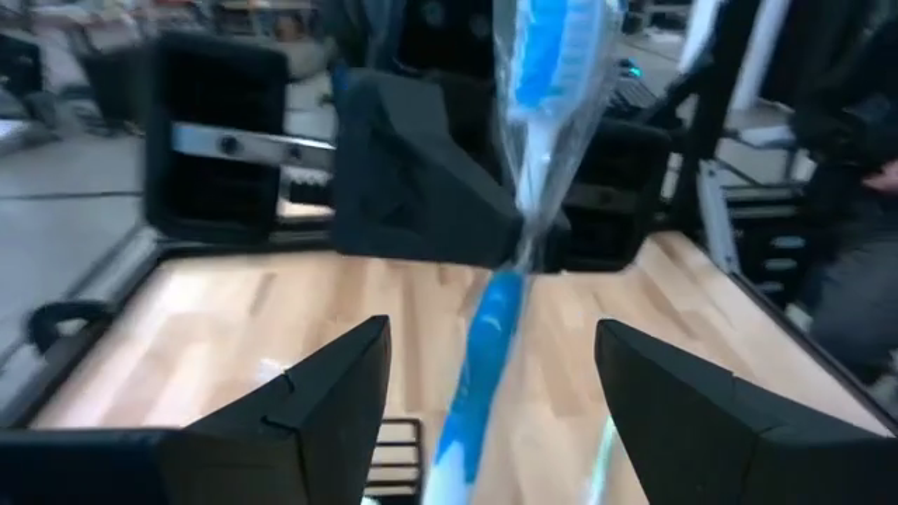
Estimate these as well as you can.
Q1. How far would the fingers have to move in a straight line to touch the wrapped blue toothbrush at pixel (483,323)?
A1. ~0.9 cm

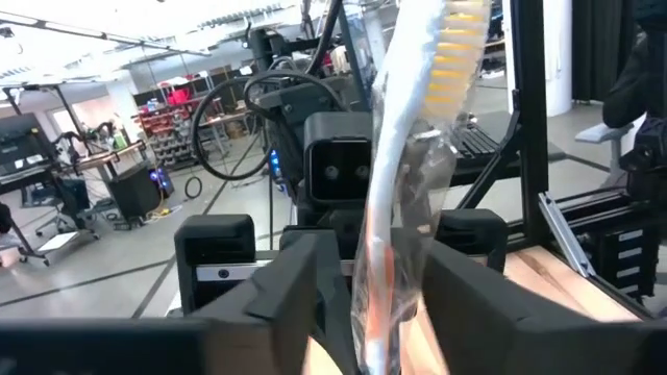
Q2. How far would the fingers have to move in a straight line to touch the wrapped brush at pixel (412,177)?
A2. ~3.6 cm

